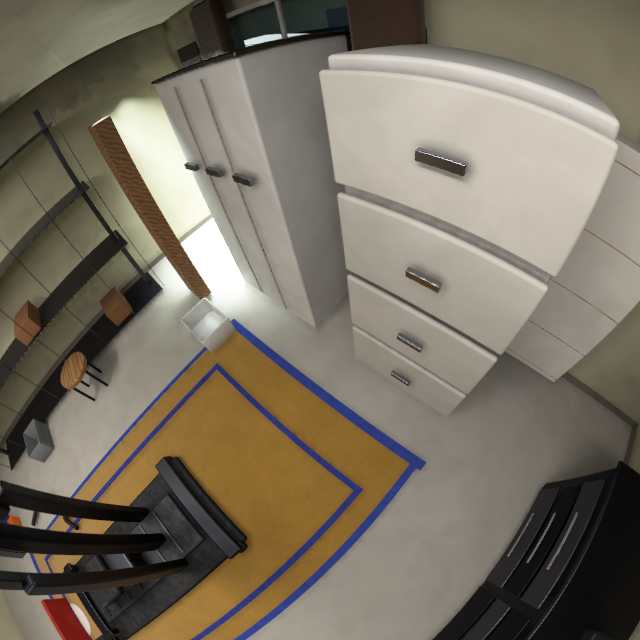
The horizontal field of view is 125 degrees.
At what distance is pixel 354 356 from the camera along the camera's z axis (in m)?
2.522

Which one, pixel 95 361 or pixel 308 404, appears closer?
pixel 308 404

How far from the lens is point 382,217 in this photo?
1.084m

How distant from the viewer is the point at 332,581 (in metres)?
1.519

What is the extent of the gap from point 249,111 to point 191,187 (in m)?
2.986

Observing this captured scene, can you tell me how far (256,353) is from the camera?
267.2 cm

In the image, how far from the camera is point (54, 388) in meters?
2.745

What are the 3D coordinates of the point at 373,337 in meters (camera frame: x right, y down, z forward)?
(0.362, 0.118, 1.964)

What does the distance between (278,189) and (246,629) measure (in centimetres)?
313.9

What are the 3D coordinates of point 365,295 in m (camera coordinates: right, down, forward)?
(0.251, -0.135, 1.604)

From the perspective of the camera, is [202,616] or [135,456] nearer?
[202,616]

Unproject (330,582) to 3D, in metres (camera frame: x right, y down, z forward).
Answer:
(0.075, 1.887, 1.516)

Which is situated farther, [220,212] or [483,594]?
[220,212]

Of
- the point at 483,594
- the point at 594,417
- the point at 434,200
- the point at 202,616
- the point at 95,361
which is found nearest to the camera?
the point at 434,200

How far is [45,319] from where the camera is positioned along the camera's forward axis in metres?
2.281

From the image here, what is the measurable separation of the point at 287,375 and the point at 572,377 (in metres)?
2.636

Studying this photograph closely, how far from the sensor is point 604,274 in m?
0.999

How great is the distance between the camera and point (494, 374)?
7.236 ft

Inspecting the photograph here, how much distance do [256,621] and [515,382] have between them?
9.502ft

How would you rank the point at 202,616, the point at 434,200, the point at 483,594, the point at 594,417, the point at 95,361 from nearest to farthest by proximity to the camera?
the point at 434,200 → the point at 483,594 → the point at 202,616 → the point at 594,417 → the point at 95,361

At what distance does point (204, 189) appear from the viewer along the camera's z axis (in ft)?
7.017

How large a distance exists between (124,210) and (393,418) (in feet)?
12.576

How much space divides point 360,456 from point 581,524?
5.327 feet
